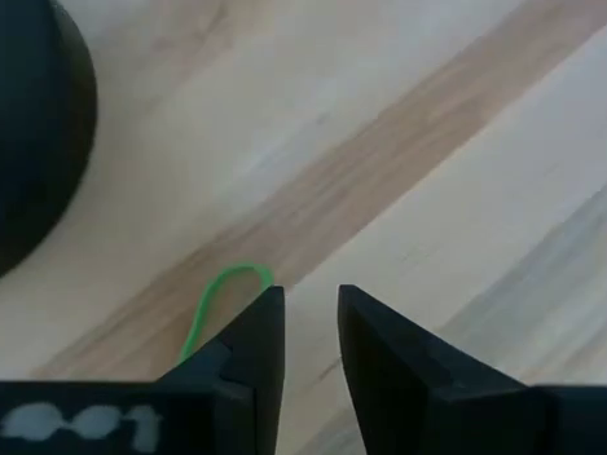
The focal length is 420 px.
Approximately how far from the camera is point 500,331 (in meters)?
0.148

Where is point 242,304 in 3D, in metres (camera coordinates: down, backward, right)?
(0.028, -0.149, -0.022)

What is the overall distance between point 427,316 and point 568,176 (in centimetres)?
7.3

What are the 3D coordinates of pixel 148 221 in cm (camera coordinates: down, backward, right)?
(-0.2, -15.3, -5.8)

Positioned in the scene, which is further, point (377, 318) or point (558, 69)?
point (558, 69)

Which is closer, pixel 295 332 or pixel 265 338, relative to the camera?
pixel 265 338

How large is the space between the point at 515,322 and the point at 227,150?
0.393 ft

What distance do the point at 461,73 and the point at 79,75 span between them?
0.143 metres

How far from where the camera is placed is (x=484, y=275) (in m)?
0.151

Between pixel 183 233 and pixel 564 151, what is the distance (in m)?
0.143

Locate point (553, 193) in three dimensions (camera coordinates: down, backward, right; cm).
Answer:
(-1.2, -15.6, 9.0)

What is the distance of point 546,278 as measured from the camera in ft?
0.495

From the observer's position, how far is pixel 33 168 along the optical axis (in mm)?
131

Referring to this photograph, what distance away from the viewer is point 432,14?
0.167 metres

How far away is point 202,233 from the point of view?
153 millimetres

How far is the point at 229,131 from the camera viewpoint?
15.9 cm

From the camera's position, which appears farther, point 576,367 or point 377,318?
point 576,367

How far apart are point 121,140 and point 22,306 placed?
0.237ft

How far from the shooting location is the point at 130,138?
158 mm

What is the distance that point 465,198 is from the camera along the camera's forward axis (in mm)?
155

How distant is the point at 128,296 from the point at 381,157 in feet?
0.348
